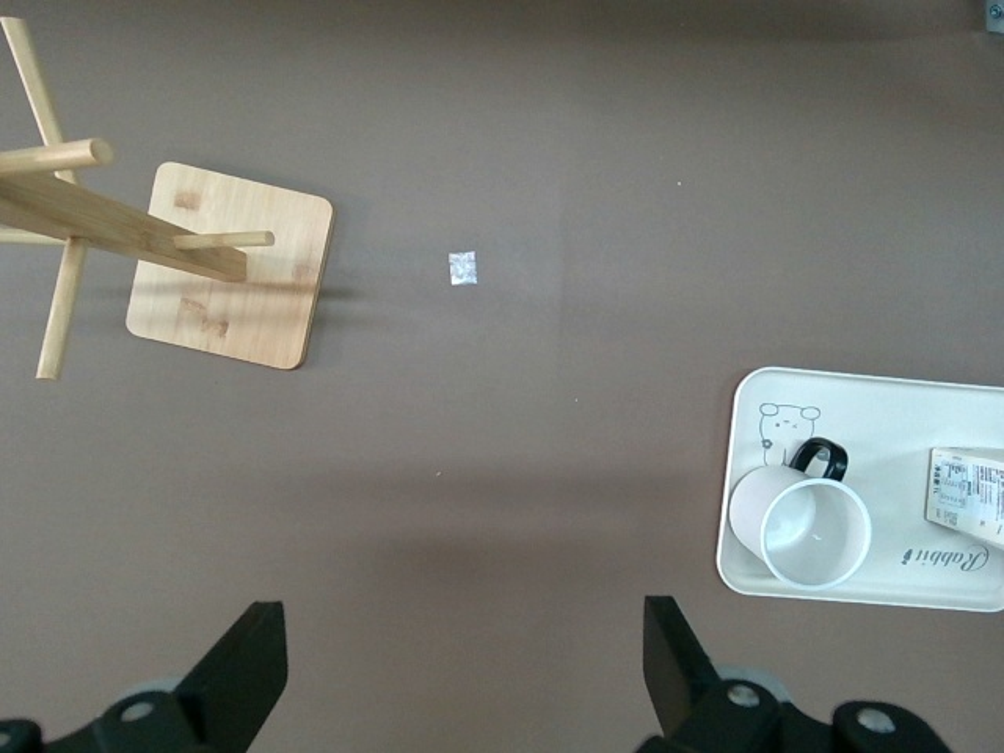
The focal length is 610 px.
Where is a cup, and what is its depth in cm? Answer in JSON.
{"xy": [807, 524], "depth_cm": 58.8}
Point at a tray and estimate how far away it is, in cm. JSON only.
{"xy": [887, 422], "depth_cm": 58.6}
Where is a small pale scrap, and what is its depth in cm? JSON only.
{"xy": [461, 262], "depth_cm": 56.6}
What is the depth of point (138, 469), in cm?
56.5
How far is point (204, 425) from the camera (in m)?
0.566
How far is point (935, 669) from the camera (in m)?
0.601
